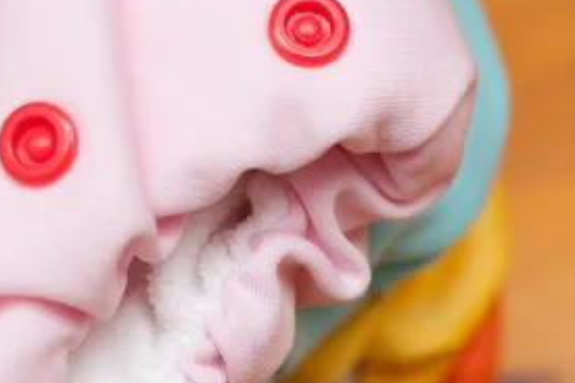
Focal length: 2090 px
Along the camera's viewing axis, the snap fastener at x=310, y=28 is 0.312 m out.
